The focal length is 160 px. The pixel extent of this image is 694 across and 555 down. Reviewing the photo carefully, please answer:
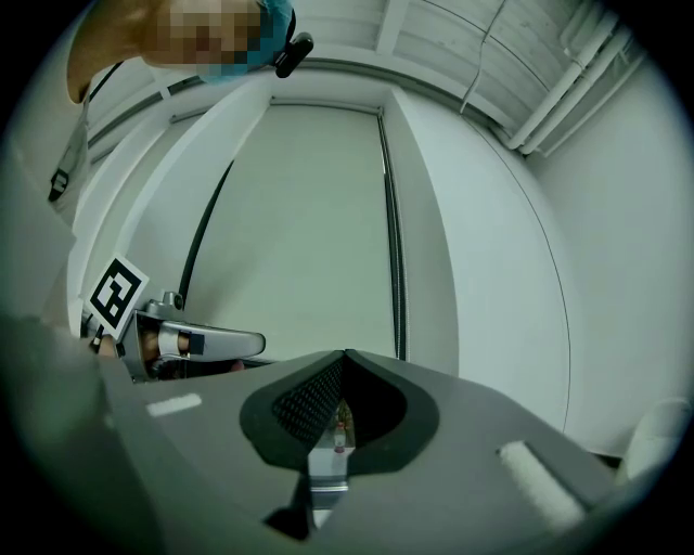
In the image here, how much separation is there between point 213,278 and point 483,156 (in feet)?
3.98

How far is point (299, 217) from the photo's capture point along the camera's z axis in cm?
54.4

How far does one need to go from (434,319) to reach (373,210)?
438 millimetres

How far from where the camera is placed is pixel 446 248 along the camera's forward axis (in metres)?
0.34

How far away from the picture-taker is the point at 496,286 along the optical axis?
1.059 ft

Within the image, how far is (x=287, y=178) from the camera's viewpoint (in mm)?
583

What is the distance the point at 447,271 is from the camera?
330mm

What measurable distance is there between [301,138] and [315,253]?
2.093 feet

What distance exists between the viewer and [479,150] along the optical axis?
0.56m

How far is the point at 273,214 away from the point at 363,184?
37.6cm

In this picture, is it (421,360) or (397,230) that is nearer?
(421,360)

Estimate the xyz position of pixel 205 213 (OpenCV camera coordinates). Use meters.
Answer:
(-0.547, -0.231, 0.491)

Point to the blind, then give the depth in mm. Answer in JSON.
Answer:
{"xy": [303, 227], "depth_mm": 535}

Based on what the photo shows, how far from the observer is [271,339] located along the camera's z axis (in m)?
0.43

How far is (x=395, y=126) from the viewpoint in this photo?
62.3cm

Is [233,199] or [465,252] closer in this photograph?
[465,252]

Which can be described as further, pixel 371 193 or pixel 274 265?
pixel 371 193

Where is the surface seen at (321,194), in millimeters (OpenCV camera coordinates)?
(-101, -299, 584)
